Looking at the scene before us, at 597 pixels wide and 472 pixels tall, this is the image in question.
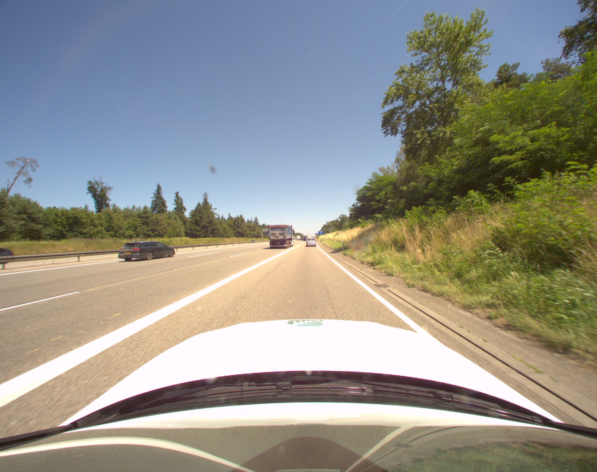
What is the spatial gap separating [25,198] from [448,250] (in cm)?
7616

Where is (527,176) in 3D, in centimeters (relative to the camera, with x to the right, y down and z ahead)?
(875, -224, 869)

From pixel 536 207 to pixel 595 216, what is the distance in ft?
3.77

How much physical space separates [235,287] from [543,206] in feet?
28.6

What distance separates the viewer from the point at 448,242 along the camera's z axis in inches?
339

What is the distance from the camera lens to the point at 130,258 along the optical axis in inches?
591

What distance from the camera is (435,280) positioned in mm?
6430

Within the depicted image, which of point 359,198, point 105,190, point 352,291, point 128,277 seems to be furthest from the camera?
point 105,190

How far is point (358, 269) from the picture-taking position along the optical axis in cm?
1054

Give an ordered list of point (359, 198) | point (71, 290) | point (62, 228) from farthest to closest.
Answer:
point (62, 228) > point (359, 198) > point (71, 290)

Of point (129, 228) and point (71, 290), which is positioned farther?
point (129, 228)

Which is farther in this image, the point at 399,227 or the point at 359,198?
the point at 359,198

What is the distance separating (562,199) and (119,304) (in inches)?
398

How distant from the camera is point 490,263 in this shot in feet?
18.5

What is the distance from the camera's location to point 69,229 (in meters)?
49.3

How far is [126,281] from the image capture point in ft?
27.1

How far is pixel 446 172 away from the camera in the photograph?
11769mm

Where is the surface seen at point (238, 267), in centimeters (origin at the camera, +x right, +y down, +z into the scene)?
(-340, 169, 1175)

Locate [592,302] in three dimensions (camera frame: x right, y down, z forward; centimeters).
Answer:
(419, 96, 323)

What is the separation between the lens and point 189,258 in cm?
1830

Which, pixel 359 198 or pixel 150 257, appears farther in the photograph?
pixel 359 198

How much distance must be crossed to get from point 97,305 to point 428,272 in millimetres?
9023

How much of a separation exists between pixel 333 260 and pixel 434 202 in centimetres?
687
